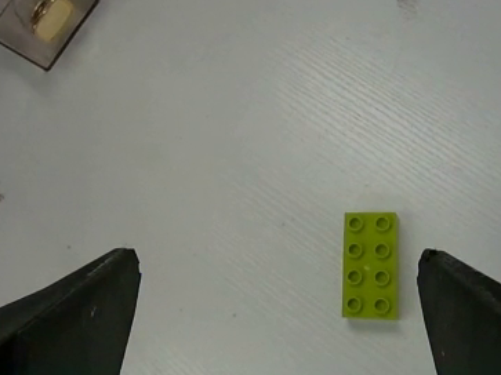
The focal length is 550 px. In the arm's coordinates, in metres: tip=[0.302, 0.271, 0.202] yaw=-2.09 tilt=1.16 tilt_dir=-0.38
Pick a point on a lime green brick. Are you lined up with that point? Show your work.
Lime green brick: pixel (370, 283)
Where the gripper would land, going straight down: (373, 303)
Error right in the picture ≈ -0.001 m
Error up in the picture ≈ 0.012 m
Picture right, in the arm's axes = (cos(yaw), sin(yaw)) = (cos(-2.09), sin(-2.09)) = (-0.496, -0.868)
Picture up, in the arm's axes = (-sin(yaw), cos(yaw)) = (0.868, -0.496)
Move = error right × picture right + error up × picture up = -0.001 × (-0.496, -0.868) + 0.012 × (0.868, -0.496) = (0.011, -0.005) m
Target = tip + move = (0.302, 0.271) + (0.011, -0.005) = (0.313, 0.266) m
Distance to move = √(0.011² + (-0.005)²) = 0.012 m
Lined up (within 0.02 m)? 0.012 < 0.02, so yes
